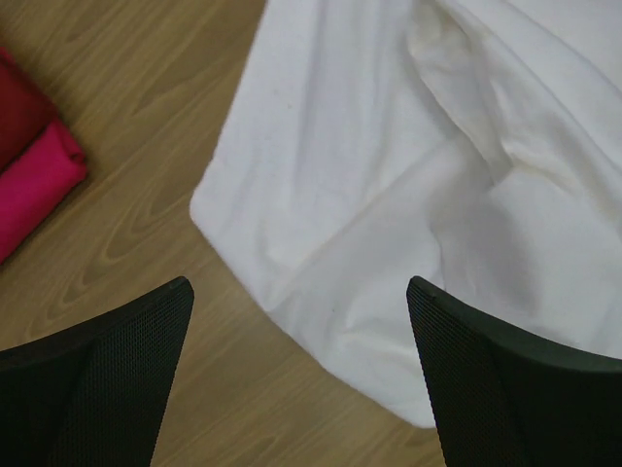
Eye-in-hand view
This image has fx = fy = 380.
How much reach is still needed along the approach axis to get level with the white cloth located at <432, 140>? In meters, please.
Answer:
It's 0.152 m.
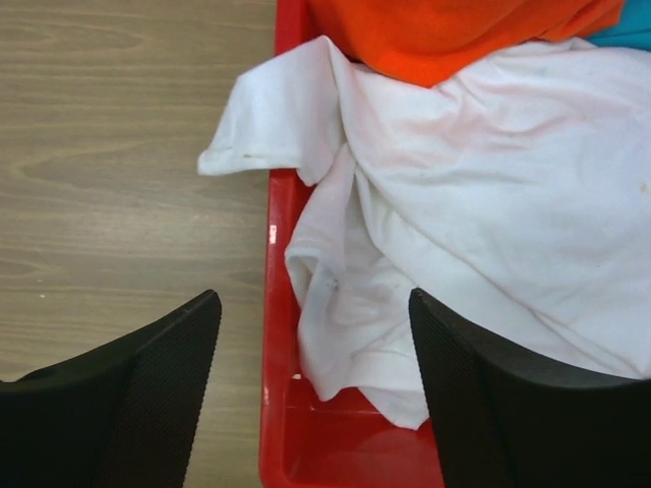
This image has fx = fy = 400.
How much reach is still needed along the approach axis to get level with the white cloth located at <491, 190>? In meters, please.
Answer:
It's 0.085 m.
